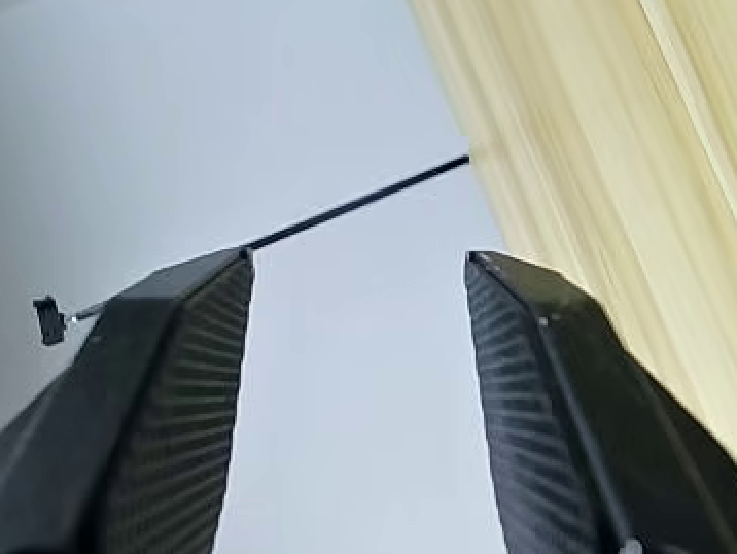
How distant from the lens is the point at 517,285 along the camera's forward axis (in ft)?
0.251

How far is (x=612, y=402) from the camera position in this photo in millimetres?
61

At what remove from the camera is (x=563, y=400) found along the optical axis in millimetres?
61

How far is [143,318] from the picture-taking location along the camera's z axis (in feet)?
0.222

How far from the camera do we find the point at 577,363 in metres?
0.064

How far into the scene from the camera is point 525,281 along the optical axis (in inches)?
3.06
